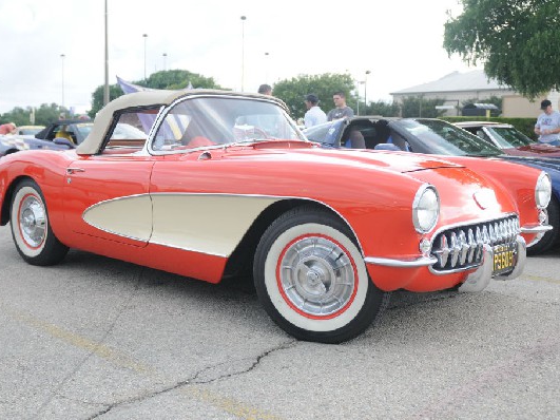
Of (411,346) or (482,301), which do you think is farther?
(482,301)

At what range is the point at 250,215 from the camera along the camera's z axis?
11.7 ft

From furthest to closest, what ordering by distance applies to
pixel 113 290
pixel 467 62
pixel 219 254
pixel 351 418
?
1. pixel 467 62
2. pixel 113 290
3. pixel 219 254
4. pixel 351 418

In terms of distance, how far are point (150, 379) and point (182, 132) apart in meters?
1.90

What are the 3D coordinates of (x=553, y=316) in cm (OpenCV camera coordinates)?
(164, 64, 390)

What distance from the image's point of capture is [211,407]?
8.47 ft

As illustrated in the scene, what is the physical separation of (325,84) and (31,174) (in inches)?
2907

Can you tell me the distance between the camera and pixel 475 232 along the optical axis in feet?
11.2

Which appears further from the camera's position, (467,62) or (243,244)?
(467,62)

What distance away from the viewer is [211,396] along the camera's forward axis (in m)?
2.70

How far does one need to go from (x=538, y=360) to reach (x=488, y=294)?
1.26 metres

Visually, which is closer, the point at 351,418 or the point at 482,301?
the point at 351,418

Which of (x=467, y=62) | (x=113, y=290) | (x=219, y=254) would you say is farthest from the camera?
(x=467, y=62)

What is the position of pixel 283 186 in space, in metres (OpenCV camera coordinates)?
(0.02, -0.13, 3.43)

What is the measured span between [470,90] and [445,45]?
57074 mm

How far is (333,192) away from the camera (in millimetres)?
3257

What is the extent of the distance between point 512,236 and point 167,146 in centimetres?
223

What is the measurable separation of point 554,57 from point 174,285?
1519cm

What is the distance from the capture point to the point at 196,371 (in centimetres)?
297

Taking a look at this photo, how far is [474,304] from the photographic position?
4.11 m

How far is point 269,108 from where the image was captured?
4.73 m

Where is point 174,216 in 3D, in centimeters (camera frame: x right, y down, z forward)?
(-65, 4, 395)

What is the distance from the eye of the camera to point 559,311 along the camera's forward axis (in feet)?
13.1
